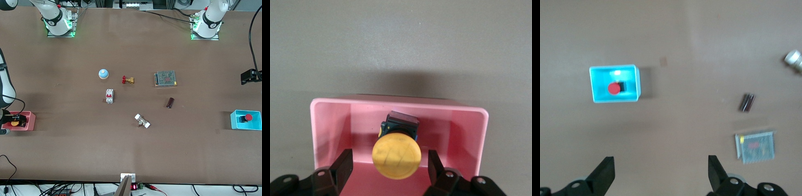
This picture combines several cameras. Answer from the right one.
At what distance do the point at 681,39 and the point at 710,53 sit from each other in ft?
0.365

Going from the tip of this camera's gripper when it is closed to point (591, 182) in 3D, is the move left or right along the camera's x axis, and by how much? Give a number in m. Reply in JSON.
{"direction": "left", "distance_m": 0.047}

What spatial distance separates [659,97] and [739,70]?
11.51 inches

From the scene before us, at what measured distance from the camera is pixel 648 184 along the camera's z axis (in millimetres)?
625

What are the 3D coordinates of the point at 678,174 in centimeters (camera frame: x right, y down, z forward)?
(2.3, 29.3, 61.4)

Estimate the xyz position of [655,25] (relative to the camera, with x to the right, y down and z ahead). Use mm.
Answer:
(-55, -246, 524)

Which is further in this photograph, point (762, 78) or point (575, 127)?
point (575, 127)

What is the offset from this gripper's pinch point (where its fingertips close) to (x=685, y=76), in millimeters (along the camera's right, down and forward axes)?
(58, -143, 385)

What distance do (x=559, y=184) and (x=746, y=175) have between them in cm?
74.5

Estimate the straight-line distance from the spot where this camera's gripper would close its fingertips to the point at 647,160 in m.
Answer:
0.482

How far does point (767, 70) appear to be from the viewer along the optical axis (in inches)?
21.12

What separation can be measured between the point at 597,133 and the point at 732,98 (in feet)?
1.685

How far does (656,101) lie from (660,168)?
26.5 centimetres

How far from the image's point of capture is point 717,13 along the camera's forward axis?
0.511 meters

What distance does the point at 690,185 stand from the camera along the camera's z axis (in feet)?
2.034

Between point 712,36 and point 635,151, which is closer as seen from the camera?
point 712,36

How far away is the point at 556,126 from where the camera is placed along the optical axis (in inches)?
23.48

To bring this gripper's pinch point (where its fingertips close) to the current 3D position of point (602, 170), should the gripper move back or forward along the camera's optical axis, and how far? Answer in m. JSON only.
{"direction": "back", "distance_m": 0.040}

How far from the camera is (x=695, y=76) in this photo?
54.9 centimetres

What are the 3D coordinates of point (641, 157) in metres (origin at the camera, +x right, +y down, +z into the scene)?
(-0.117, 0.223, 0.607)

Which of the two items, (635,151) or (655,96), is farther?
(635,151)

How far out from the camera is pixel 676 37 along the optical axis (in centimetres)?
52.8

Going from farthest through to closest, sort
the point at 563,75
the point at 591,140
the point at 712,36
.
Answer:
1. the point at 591,140
2. the point at 563,75
3. the point at 712,36

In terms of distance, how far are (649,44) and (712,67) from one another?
0.753 ft

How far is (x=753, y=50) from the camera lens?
0.527 m

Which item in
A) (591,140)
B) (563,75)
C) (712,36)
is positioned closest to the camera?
(712,36)

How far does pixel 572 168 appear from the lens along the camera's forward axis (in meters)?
0.625
